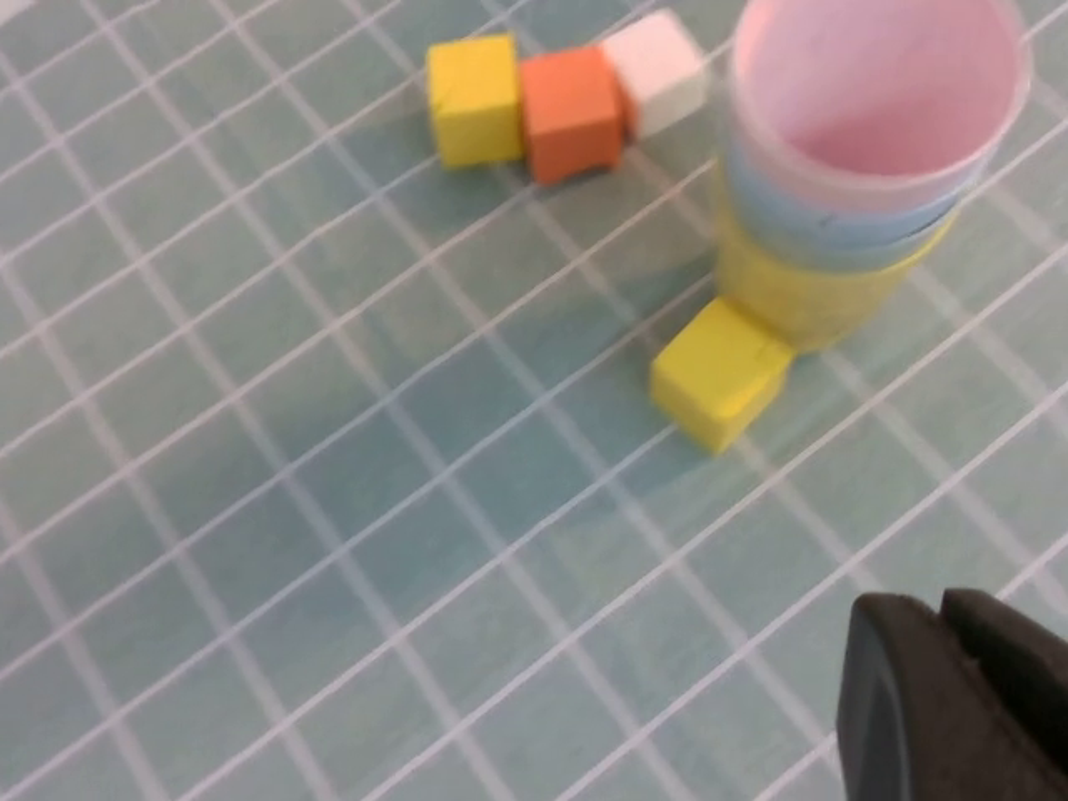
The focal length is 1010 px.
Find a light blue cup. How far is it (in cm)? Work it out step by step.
Position in the image: (791, 226)
Edge pixels: (729, 188), (926, 231)
Apparent span = √((926 - 729)² + (231 - 188)²) = 202 px
Actual span ≈ 5.8 cm
Distance from the camera = focal length · actual span / apparent span = 1010 · 5.8 / 202 = 29.0 cm
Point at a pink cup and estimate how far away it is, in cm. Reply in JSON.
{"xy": [873, 104], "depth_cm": 32.5}
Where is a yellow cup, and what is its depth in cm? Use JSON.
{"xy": [810, 307], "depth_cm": 34.2}
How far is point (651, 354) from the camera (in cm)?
40.9
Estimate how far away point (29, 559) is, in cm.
40.1
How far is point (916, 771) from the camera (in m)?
0.079
